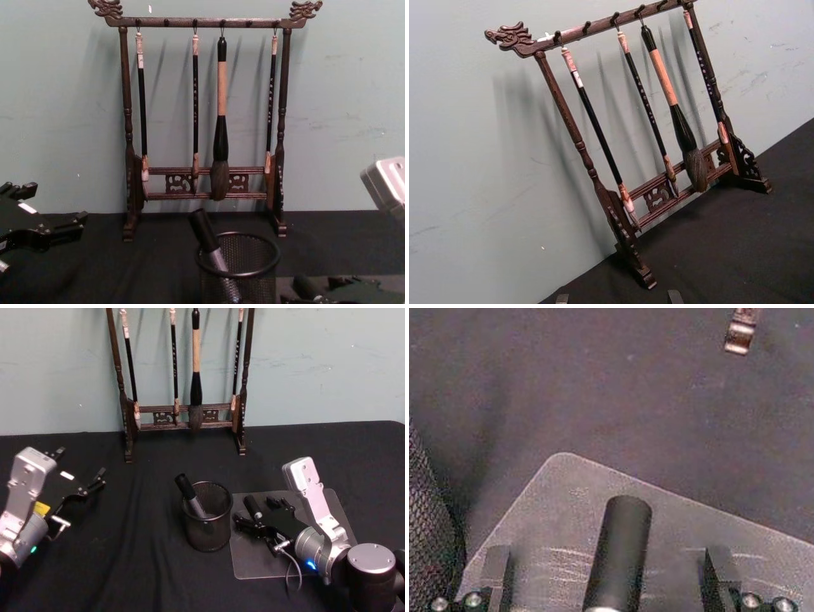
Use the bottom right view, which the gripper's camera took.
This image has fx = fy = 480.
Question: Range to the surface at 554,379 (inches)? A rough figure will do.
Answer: 10 inches.

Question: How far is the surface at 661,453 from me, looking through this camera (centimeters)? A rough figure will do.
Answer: 23 centimeters.

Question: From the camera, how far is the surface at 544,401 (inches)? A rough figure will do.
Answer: 10 inches.

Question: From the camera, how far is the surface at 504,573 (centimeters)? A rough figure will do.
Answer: 16 centimeters.

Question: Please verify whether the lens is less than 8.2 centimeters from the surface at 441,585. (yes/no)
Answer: No.

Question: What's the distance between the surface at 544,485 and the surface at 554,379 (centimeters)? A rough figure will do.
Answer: 7 centimeters.

